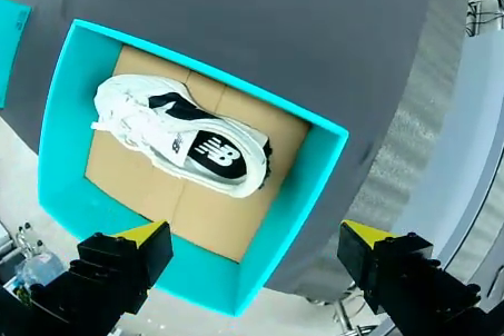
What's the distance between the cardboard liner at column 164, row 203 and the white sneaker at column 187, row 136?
About 18.1 cm.
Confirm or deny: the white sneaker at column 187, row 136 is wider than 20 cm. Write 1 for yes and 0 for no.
0
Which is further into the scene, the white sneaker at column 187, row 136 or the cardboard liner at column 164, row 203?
The cardboard liner.
